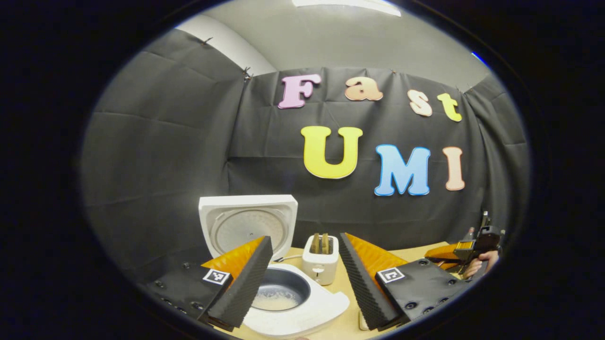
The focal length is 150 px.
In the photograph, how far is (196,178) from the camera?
0.71 m

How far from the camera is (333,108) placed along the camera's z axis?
84.8 centimetres

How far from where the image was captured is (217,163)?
2.827 ft

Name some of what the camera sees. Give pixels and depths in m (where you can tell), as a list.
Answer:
- white toaster (320, 257): 0.462 m
- white rice cooker (326, 307)
- dark inner pot (281, 292)

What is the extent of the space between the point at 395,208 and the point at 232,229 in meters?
0.81

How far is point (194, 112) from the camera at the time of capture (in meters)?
0.63

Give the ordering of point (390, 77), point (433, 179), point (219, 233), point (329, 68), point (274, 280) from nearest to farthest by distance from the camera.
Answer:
point (219, 233) < point (274, 280) < point (433, 179) < point (390, 77) < point (329, 68)

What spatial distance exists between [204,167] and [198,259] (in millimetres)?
657

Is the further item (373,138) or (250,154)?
(250,154)

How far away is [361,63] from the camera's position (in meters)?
1.71

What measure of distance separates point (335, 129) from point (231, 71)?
38.33 inches

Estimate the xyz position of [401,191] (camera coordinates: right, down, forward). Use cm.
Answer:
(55.5, 11.8, 71.1)

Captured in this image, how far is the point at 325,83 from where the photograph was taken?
88.1 cm

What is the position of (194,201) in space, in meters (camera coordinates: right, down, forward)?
(-0.618, 0.186, 0.678)

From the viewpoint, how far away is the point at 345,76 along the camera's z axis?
846 mm

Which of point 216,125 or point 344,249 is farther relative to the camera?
point 216,125

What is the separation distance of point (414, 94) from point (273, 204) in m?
1.14

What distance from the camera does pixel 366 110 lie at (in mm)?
791
